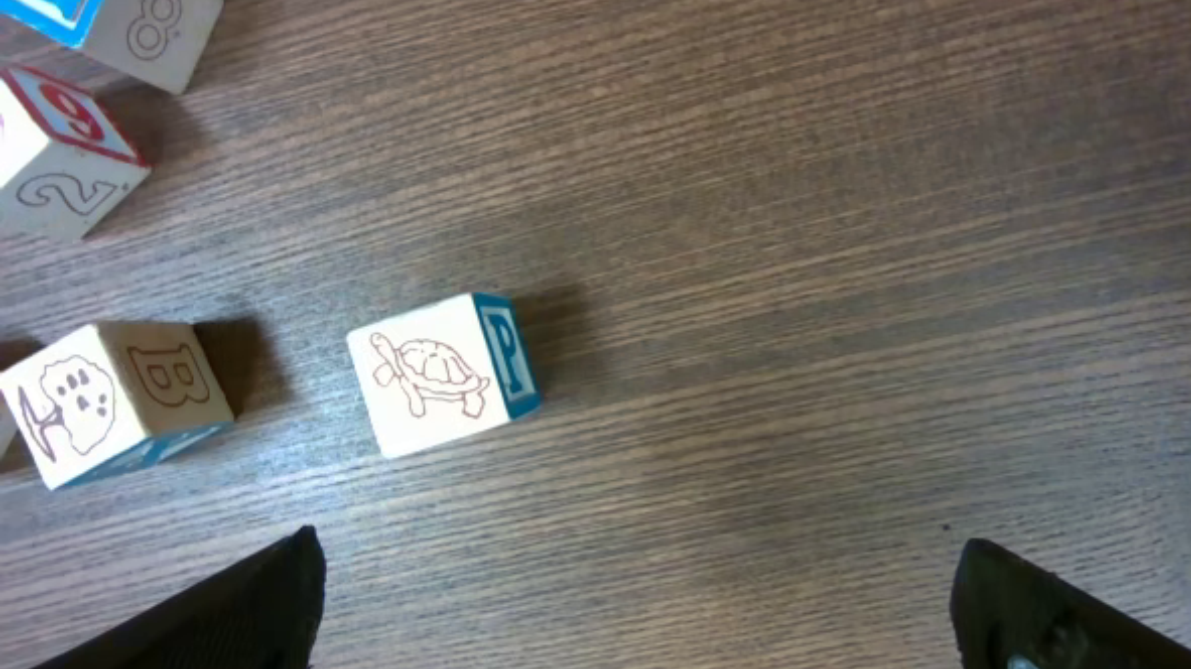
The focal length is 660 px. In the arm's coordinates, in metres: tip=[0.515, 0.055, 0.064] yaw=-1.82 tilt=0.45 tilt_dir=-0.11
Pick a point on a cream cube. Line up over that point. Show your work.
Cream cube: pixel (113, 395)
Spot straight below the gripper: (658, 472)
Error right in the picture ≈ -0.125 m
Error up in the picture ≈ 0.020 m
Picture right, in the arm's axes = (cos(yaw), sin(yaw)) = (cos(-1.82), sin(-1.82)) = (-0.247, -0.969)
Picture up, in the arm's axes = (-sin(yaw), cos(yaw)) = (0.969, -0.247)
Move = error right · picture right + error up · picture up = -0.125 · (-0.247, -0.969) + 0.020 · (0.969, -0.247) = (0.050, 0.116) m
New position = tip + move = (0.515, 0.055) + (0.050, 0.116) = (0.565, 0.171) m
Length of the move = √(0.050² + 0.116²) = 0.126 m
Lined up before moving (within 0.02 m)? 0.126 ≥ 0.02, so no
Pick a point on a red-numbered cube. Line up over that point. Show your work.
Red-numbered cube: pixel (73, 168)
Spot straight below the gripper: (658, 472)
Error right in the picture ≈ -0.146 m
Error up in the picture ≈ 0.075 m
Picture right, in the arm's axes = (cos(yaw), sin(yaw)) = (cos(-1.82), sin(-1.82)) = (-0.247, -0.969)
Picture up, in the arm's axes = (-sin(yaw), cos(yaw)) = (0.969, -0.247)
Move = error right · picture right + error up · picture up = -0.146 · (-0.247, -0.969) + 0.075 · (0.969, -0.247) = (0.109, 0.123) m
New position = tip + move = (0.515, 0.055) + (0.109, 0.123) = (0.624, 0.178) m
Length of the move = √(0.109² + 0.123²) = 0.164 m
Lined up before moving (within 0.02 m)? 0.164 ≥ 0.02, so no
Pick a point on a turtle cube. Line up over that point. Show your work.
Turtle cube: pixel (440, 355)
Spot straight below the gripper: (658, 472)
Error right in the picture ≈ -0.046 m
Error up in the picture ≈ 0.030 m
Picture right, in the arm's axes = (cos(yaw), sin(yaw)) = (cos(-1.82), sin(-1.82)) = (-0.247, -0.969)
Picture up, in the arm's axes = (-sin(yaw), cos(yaw)) = (0.969, -0.247)
Move = error right · picture right + error up · picture up = -0.046 · (-0.247, -0.969) + 0.030 · (0.969, -0.247) = (0.040, 0.037) m
New position = tip + move = (0.515, 0.055) + (0.040, 0.037) = (0.555, 0.092) m
Length of the move = √(0.040² + 0.037²) = 0.054 m
Lined up before moving (within 0.02 m)? 0.054 ≥ 0.02, so no
